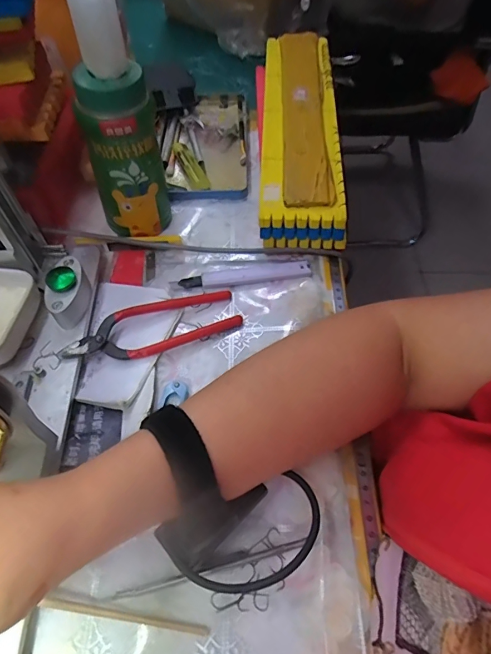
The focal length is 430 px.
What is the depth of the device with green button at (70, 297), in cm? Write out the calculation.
Opposite edges: (67, 256), (67, 329)
Physical size across the view: about 6.1 cm
Size in the image = 329 - 256 = 73 px
Distance from the camera = focal length * physical size / size in the image = 430 * 6.1 / 73 = 35.9 cm
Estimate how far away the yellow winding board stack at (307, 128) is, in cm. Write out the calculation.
Opposite edges: (303, 33), (302, 247)
Physical size across the view: about 24.3 cm
Size in the image = sqrt((303 - 302)^2 + (247 - 33)^2) = 214 px
Distance from the camera = focal length * physical size / size in the image = 430 * 24.3 / 214 = 48.8 cm
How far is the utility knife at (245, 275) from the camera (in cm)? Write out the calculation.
Opposite edges: (177, 284), (310, 265)
Physical size across the view: about 12.7 cm
Size in the image = sqrt((310 - 177)^2 + (284 - 265)^2) = 134 px
Distance from the camera = focal length * physical size / size in the image = 430 * 12.7 / 134 = 40.8 cm
